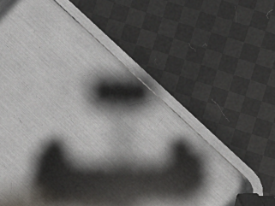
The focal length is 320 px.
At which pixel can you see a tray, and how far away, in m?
[69,149], 0.150 m

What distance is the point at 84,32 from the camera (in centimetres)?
14.9

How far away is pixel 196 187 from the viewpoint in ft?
0.505

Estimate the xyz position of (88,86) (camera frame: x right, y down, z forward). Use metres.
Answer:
(-0.023, -0.008, 0.150)

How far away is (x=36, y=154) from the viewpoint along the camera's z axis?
149 mm

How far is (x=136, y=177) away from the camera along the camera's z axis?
0.152 m

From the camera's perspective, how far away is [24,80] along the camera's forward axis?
0.485 feet

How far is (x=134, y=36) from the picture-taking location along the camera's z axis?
0.502ft

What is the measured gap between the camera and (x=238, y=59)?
0.156 m

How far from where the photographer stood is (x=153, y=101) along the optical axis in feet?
0.497

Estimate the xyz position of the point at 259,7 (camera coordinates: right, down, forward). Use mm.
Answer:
(58, -46, 156)
